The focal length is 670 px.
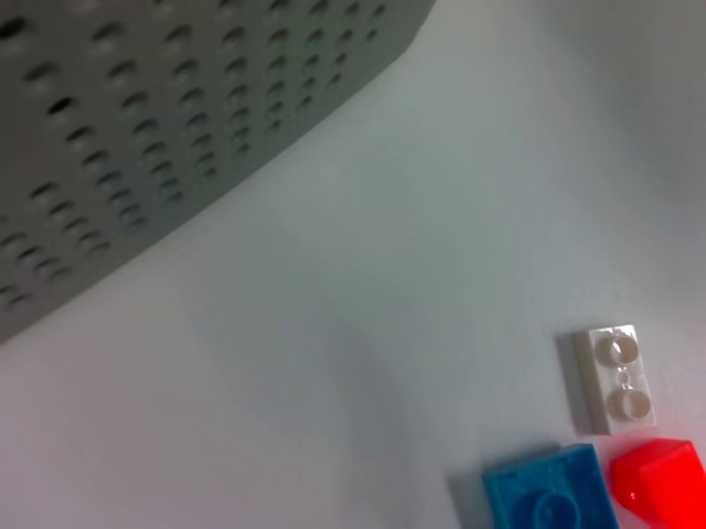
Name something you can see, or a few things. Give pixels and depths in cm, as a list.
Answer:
- small white block [612,378]: 19.5 cm
- blue block [548,498]: 18.6 cm
- red block [660,494]: 18.5 cm

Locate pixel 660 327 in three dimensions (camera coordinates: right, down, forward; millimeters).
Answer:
(97, 18, 210)

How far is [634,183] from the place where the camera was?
21.8cm

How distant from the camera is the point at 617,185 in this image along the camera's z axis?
217 mm

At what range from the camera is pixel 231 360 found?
190 millimetres

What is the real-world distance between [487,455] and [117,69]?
0.148 m

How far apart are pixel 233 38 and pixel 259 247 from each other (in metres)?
0.090

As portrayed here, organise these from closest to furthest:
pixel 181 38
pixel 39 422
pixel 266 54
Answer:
pixel 181 38, pixel 266 54, pixel 39 422

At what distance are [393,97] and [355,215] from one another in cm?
4.1

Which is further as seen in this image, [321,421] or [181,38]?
[321,421]

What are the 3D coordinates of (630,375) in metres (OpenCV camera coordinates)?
(0.082, 0.031, 0.196)

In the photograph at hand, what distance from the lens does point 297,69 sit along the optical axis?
5.79 inches

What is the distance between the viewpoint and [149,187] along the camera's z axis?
14.4 cm

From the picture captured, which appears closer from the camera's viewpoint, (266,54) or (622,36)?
(266,54)

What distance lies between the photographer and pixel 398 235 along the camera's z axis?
20.4 cm

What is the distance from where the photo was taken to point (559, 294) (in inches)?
8.15

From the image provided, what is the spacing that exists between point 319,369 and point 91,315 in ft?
0.214

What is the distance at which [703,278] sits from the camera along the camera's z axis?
0.215 m
